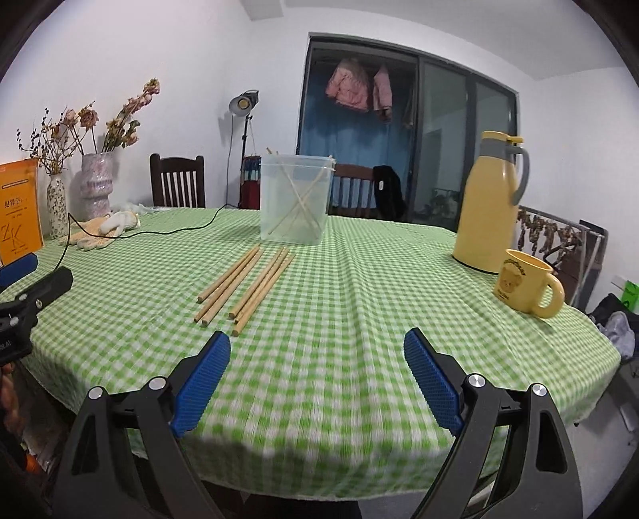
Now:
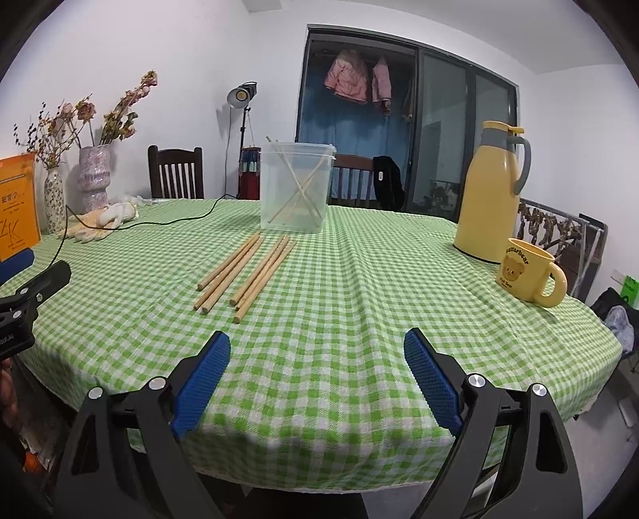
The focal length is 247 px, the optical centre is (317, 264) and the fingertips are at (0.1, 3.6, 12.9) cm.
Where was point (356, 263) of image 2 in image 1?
[354, 276]
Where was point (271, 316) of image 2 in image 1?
[268, 330]
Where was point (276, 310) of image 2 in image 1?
[273, 323]
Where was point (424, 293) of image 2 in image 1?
[420, 306]
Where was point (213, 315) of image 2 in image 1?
[213, 328]
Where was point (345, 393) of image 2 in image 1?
[338, 405]
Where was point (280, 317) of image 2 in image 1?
[277, 331]
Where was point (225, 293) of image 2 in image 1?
[225, 306]
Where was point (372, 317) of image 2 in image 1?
[367, 332]
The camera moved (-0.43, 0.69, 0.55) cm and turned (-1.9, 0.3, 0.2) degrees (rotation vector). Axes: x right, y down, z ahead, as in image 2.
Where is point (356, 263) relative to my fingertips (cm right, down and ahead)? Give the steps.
Same point in image 1: (354, 276)
Lens distortion: small
Without the rotation = (354, 276) rotated by (1.9, -0.3, -0.2) degrees = (353, 268)
Disparity in y = 268 − 263 = 5 px, too small to triangulate
Depth by eye ≈ 32.3 cm
Right of the camera = (x − centre x) × depth ÷ focal length = (356 − 317) × 32.3 ÷ 247 = 5.1 cm
Down from the camera = (y − centre y) × depth ÷ focal length = (263 − 264) × 32.3 ÷ 247 = -0.1 cm
From the fingertips = (right, down, depth) − fingertips = (5.1, -0.1, 32.3) − (0.1, 3.6, 12.9) = (5.0, -3.7, 19.4) cm
Between the fingers? no
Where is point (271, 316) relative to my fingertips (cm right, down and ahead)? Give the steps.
Same point in image 1: (268, 330)
Lens distortion: small
Without the rotation = (268, 330) rotated by (1.9, -0.3, -0.2) degrees = (267, 322)
Disparity in y = 322 − 316 = 6 px, too small to triangulate
Depth by eye ≈ 21.4 cm
Right of the camera ≈ -4.1 cm
Down from the camera ≈ 4.7 cm
From the fingertips = (right, down, depth) − fingertips = (-4.1, 4.7, 21.4) − (0.1, 3.6, 12.9) = (-4.2, 1.1, 8.5) cm
Between the fingers? no
